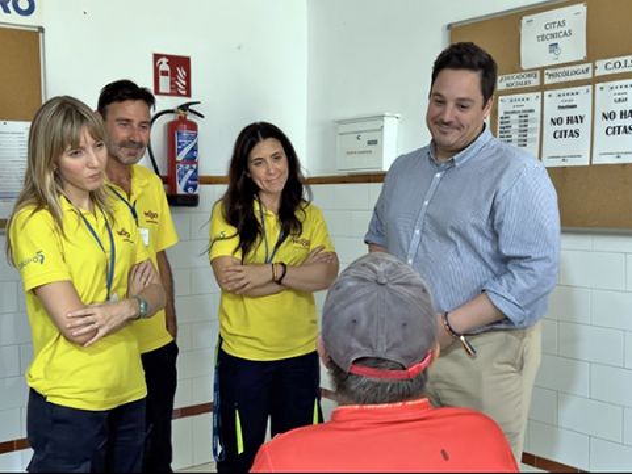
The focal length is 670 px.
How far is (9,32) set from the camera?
292 cm

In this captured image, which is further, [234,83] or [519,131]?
[234,83]

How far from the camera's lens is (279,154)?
2584mm

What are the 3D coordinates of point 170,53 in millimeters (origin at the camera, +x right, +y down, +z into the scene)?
(-745, -939, 3429)

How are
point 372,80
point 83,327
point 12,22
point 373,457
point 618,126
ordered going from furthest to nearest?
point 372,80 → point 12,22 → point 618,126 → point 83,327 → point 373,457

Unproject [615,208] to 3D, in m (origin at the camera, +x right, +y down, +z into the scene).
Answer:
(1.11, -0.11, 2.50)

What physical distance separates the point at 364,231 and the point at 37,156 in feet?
6.57

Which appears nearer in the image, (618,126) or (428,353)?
(428,353)

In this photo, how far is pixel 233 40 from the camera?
144 inches

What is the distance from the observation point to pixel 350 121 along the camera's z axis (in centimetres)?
361

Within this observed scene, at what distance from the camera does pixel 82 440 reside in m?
1.81

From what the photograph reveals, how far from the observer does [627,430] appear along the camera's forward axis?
8.17 feet

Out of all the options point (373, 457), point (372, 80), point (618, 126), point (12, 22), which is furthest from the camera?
point (372, 80)

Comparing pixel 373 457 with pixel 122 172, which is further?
pixel 122 172

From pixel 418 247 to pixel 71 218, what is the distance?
3.28 ft

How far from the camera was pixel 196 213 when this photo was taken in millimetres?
3533

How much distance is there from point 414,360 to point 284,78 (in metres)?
2.98

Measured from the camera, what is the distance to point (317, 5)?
153 inches

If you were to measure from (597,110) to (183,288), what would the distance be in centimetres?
214

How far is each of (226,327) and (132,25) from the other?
169 centimetres

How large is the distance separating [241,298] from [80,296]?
29.9 inches

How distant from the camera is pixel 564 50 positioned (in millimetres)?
2645

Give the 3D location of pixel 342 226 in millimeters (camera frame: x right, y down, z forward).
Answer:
(145, -58, 3717)
